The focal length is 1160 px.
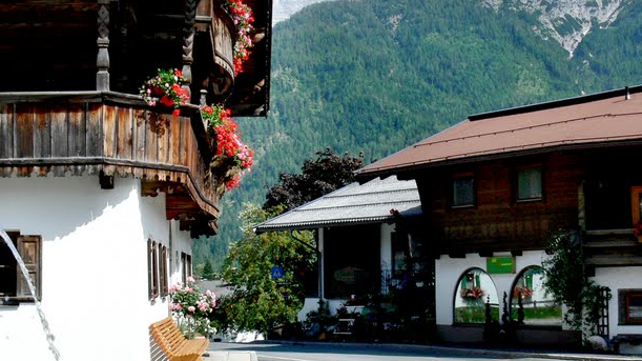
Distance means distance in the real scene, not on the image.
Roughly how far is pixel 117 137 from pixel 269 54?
11.8 meters

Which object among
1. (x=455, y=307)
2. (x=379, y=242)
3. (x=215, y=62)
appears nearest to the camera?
(x=215, y=62)

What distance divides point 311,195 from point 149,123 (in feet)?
170

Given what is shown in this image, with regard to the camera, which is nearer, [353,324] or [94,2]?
[94,2]

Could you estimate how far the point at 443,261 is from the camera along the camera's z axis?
1441 inches

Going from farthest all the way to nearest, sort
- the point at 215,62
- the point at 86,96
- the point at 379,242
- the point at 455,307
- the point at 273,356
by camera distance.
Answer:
the point at 379,242 → the point at 455,307 → the point at 273,356 → the point at 215,62 → the point at 86,96

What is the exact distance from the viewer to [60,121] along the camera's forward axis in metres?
15.9

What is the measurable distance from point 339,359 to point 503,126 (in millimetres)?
12668

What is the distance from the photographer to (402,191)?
1750 inches

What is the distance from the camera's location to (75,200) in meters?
16.5

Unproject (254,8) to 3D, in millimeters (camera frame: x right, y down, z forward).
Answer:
(-1409, -3651, 24818)

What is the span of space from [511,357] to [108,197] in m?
16.3

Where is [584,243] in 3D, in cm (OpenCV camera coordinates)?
(726, 174, 3177)

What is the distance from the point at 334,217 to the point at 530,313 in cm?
1112

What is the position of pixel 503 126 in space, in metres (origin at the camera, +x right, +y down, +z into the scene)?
(5.93, -1.74, 37.50)

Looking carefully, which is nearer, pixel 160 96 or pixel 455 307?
pixel 160 96

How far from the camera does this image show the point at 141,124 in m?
16.3

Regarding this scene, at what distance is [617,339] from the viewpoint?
102ft

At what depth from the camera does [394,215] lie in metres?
39.7

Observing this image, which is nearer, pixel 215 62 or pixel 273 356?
pixel 215 62

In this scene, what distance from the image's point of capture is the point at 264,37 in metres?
26.0

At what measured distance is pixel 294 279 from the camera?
1865 inches

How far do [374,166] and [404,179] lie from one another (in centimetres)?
107
